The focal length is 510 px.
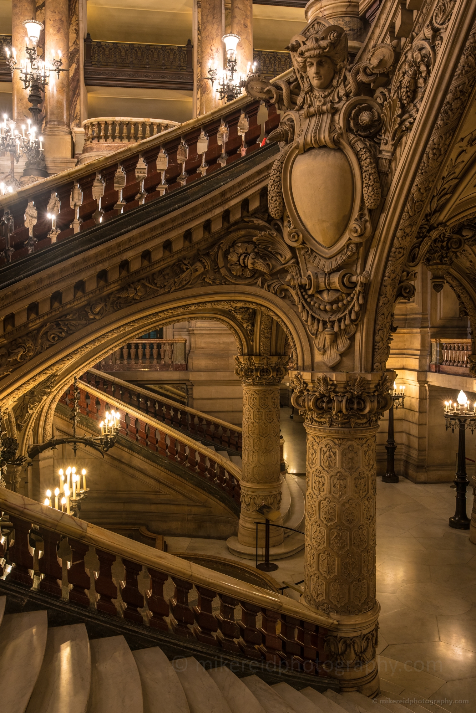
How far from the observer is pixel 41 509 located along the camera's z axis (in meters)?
3.50

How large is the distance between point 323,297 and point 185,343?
8.12 m

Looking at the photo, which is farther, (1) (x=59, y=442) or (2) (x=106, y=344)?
(2) (x=106, y=344)

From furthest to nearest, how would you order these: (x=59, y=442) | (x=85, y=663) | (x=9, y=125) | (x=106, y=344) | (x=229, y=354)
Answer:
(x=229, y=354)
(x=9, y=125)
(x=106, y=344)
(x=59, y=442)
(x=85, y=663)

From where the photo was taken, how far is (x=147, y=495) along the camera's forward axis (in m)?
10.0

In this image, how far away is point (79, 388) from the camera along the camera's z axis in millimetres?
10016

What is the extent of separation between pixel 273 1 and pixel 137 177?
44.2 ft

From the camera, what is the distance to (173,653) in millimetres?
3828

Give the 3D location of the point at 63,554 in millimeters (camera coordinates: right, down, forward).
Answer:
(-1231, 1399, 3588)

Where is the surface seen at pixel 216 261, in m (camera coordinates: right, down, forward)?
(-0.22, -0.97, 5.15)

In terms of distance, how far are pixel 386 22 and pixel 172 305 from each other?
3.08m

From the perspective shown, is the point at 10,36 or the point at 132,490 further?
the point at 10,36

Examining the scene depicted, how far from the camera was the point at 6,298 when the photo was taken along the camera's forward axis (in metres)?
4.11

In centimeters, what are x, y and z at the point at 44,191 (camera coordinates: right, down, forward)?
(-178, -152, 468)

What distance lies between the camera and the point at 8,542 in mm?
3490

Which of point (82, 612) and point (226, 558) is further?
point (226, 558)

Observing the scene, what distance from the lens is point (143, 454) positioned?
32.6 ft

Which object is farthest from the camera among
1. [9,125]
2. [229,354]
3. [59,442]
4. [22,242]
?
[229,354]

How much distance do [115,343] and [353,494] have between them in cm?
422

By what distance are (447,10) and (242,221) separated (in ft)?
7.56

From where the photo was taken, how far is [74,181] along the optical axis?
15.8 ft

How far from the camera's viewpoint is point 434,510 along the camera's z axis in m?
10.4

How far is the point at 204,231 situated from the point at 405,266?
1.92m
